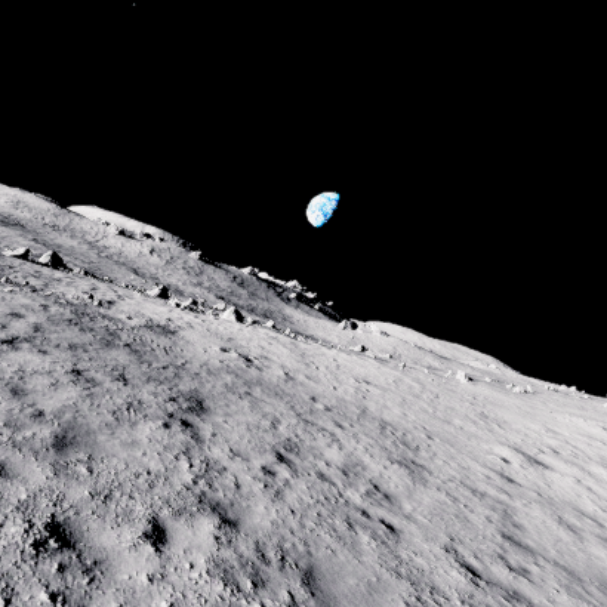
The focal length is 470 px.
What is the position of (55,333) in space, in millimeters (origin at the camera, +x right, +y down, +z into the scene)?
(-6934, 836, 12894)

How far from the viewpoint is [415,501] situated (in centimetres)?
957

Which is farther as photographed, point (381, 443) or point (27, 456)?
point (381, 443)

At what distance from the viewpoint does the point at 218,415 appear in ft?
35.1

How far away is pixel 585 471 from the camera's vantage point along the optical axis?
15535mm

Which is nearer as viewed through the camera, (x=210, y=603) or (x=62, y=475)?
(x=210, y=603)

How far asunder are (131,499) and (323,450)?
18.0 feet

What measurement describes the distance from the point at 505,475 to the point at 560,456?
4.51 meters

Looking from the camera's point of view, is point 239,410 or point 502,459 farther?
point 502,459

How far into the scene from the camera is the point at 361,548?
23.1 feet

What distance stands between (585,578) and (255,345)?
54.3ft

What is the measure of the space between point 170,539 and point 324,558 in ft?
6.74

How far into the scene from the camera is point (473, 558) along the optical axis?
7.93 m

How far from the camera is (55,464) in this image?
6139 mm

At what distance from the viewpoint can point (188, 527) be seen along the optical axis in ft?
19.3

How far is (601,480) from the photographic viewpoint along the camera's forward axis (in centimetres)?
1504

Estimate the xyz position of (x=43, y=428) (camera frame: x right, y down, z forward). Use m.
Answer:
(-3.87, 1.84, 6.97)

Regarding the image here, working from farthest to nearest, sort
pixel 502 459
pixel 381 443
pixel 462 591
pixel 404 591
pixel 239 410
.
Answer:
pixel 502 459
pixel 381 443
pixel 239 410
pixel 462 591
pixel 404 591

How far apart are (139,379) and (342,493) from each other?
5.45 metres

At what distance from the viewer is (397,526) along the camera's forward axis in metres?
8.21

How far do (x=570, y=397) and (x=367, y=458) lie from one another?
824 inches

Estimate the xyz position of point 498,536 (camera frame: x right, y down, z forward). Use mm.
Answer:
(3470, 4177, 9162)

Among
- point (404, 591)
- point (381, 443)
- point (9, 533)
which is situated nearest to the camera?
point (9, 533)
